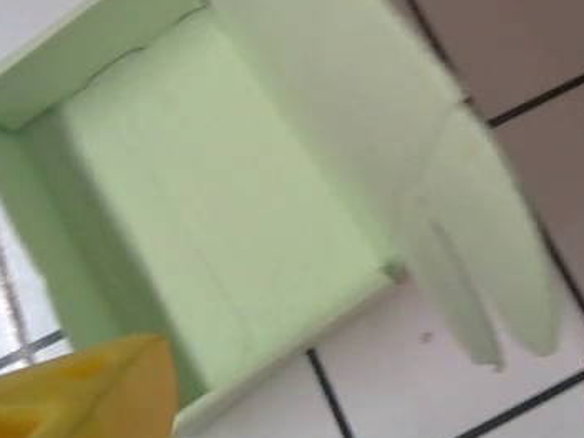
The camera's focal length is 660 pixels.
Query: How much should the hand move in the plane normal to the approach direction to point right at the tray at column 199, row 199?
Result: left: 6.9 centimetres, then down: 7.4 centimetres
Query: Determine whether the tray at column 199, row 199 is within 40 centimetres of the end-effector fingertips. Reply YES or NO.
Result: YES
